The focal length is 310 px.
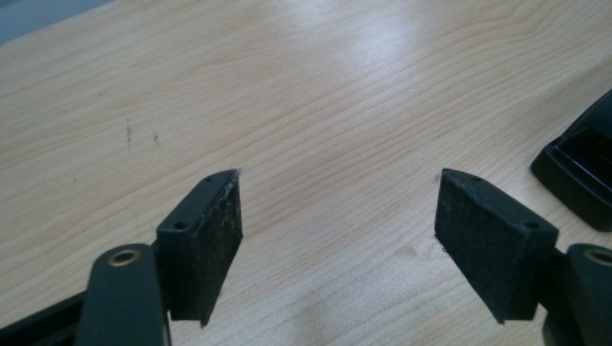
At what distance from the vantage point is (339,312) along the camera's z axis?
0.14 metres

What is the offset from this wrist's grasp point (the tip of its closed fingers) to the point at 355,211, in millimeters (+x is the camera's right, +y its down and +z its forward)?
(17, 14, 59)

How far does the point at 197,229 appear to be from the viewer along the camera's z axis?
7.1 cm

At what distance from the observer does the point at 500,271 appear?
74mm

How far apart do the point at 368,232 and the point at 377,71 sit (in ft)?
0.43

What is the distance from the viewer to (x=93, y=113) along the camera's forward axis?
0.27 metres

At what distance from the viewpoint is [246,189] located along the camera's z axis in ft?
0.64

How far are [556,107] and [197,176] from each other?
0.751 feet

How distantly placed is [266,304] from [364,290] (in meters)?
0.05

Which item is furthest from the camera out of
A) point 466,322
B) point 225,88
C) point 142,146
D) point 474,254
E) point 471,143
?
point 225,88

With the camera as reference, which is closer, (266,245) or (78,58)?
(266,245)

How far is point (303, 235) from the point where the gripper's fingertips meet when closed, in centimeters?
6.3

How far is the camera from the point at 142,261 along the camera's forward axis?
0.212 ft

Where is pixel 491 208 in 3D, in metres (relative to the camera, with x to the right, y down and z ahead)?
(0.046, 0.009, 0.077)

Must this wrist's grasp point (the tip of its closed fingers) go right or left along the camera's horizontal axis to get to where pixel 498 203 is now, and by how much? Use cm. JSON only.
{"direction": "right", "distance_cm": 3.8}

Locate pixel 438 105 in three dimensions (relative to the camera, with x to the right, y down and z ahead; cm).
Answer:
(8.6, -4.4, 20.6)

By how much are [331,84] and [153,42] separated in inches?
8.27

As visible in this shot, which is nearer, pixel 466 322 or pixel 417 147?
pixel 466 322

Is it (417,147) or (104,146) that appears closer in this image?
(417,147)

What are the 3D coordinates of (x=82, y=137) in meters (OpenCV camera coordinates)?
(-0.183, -0.029, 0.254)

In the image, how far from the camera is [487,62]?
22.0cm

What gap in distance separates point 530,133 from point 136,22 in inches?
15.87

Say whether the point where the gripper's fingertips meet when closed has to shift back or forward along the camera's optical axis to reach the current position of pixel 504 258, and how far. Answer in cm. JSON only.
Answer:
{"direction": "back", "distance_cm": 4.1}

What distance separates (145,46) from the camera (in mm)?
322

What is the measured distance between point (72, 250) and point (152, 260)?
0.17 metres

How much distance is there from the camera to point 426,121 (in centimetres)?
20.0

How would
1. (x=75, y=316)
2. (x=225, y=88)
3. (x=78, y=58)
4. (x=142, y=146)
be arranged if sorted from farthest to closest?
(x=78, y=58), (x=225, y=88), (x=142, y=146), (x=75, y=316)
